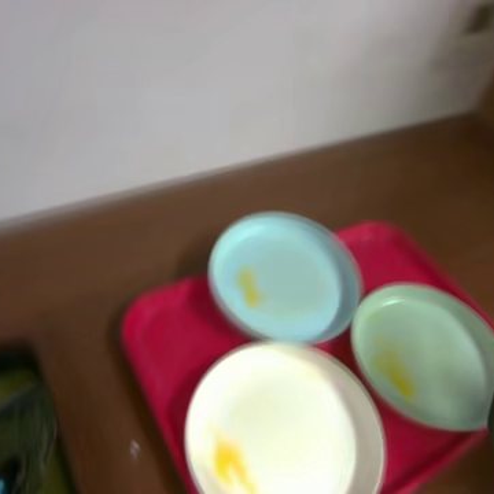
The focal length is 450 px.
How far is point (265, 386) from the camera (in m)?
0.467
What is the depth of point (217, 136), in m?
0.667
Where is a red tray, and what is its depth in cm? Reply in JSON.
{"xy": [180, 335], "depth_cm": 49.5}
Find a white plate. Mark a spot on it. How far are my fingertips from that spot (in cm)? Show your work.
Where the fingertips would meet: at (270, 405), depth ≈ 9.5 cm
White plate: at (283, 427), depth ≈ 44.1 cm
Ahead = object depth - fingertip depth = 44.1 - 9.5 = 34.6 cm
Right of the fingertips ≈ 0.9 cm
Down from the fingertips ≈ 14.4 cm
Distance = √(ahead² + right² + down²) = √(34.6² + 0.9² + 14.4²) = 37.5 cm
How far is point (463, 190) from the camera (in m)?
0.809
